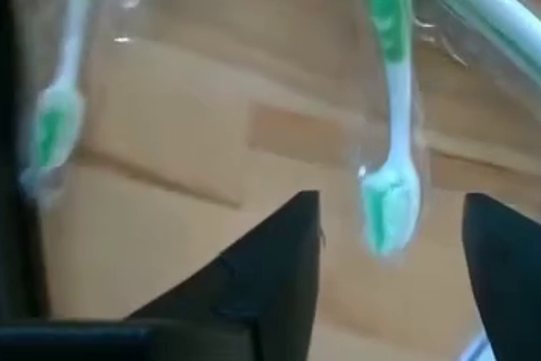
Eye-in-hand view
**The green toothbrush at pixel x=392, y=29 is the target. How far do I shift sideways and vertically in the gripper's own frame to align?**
Right by 0.3 cm, then up by 3.3 cm.

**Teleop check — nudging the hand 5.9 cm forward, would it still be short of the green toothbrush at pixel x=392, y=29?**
No.

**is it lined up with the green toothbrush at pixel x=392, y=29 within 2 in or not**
Yes.

